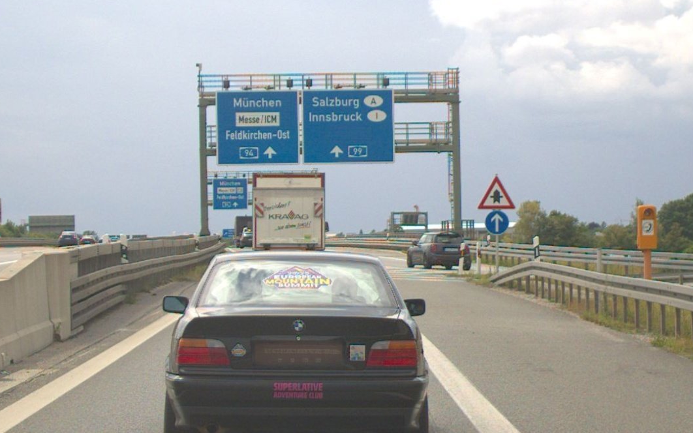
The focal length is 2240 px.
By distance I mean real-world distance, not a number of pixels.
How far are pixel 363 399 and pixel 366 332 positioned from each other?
0.38m

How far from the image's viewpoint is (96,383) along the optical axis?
69.5 ft

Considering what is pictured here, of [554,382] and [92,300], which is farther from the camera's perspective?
[92,300]

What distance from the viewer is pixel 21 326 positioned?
23663 millimetres

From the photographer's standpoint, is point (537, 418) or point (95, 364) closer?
point (537, 418)

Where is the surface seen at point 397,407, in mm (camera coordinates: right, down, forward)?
(292, 1088, 12832)

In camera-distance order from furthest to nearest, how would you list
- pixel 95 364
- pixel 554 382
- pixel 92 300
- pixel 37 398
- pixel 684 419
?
pixel 92 300 > pixel 95 364 > pixel 554 382 > pixel 37 398 > pixel 684 419

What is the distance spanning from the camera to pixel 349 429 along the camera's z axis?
41.7ft

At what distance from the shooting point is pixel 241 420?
12.8m

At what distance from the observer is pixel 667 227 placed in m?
43.0

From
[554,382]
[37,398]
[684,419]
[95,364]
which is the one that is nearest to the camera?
[684,419]

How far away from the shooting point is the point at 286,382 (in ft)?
41.8

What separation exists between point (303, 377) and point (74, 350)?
47.5 feet

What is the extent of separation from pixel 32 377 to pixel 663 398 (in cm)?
623

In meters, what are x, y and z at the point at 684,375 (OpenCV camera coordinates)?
(3.46, 1.62, 22.87)

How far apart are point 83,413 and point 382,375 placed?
571 cm

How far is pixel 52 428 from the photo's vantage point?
16.5m

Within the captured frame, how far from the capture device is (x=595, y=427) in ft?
56.3

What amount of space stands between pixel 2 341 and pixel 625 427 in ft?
24.8

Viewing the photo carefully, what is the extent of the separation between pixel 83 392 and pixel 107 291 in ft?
40.5

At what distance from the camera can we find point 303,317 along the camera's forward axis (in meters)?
12.9

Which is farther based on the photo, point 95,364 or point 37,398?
point 95,364

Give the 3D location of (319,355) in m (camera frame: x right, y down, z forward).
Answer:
(-0.16, 0.80, 12.81)
